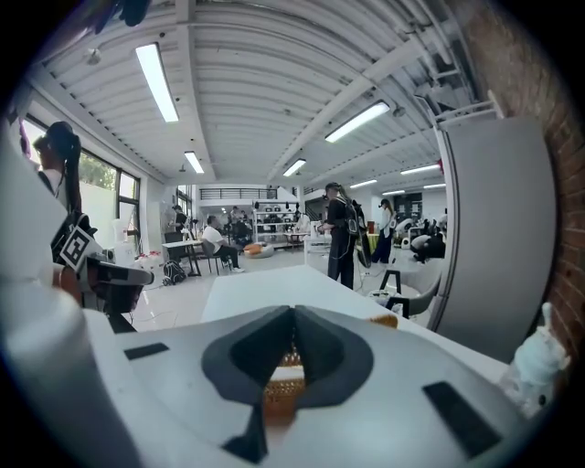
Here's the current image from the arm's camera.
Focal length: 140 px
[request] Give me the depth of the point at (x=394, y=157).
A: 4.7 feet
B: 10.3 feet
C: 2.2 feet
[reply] B
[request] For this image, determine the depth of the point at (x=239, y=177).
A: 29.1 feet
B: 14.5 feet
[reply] B
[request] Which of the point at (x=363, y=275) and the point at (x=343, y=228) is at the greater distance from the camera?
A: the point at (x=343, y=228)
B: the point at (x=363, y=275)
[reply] B
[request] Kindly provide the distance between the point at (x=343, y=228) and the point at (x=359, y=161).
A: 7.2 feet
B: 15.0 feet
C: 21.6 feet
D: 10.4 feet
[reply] D
